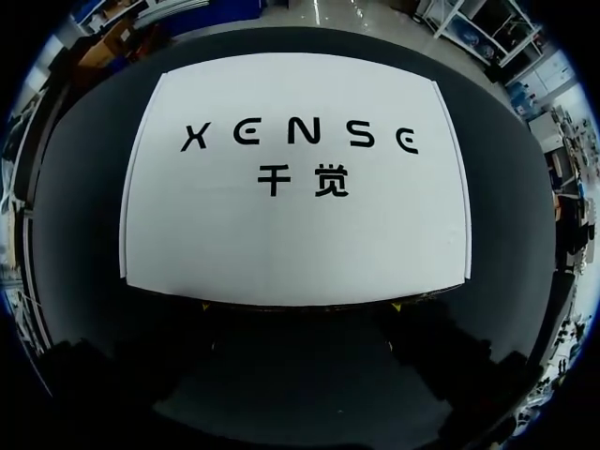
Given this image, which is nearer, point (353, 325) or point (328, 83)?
point (328, 83)

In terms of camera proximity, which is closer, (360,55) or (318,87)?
(318,87)

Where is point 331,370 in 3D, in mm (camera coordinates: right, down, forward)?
(21, 109, 111)

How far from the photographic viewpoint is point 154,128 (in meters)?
0.075

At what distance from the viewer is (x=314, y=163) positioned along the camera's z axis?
0.250ft

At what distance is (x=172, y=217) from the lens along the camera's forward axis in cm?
7.1

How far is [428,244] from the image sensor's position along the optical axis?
0.075m

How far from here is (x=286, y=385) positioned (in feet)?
0.353

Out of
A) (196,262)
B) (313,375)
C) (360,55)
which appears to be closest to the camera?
(196,262)

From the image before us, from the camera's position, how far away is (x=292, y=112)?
0.259 ft

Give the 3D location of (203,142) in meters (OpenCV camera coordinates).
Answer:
(-0.043, -0.035, 0.075)

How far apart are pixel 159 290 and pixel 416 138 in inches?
5.54

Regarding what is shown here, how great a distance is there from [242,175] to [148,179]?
0.050 m

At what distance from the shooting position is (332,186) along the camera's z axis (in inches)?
2.96

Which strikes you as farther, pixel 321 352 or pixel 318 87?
pixel 321 352

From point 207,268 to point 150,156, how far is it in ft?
0.209

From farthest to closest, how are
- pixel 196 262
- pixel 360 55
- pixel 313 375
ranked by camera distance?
pixel 360 55, pixel 313 375, pixel 196 262

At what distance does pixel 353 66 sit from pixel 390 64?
0.103m

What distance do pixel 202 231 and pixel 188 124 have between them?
0.052 metres

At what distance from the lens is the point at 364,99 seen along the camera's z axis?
0.081m

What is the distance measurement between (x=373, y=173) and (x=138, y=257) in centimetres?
11.4

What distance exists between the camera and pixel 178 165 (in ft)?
0.240

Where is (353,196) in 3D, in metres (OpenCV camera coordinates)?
(0.020, -0.009, 0.075)
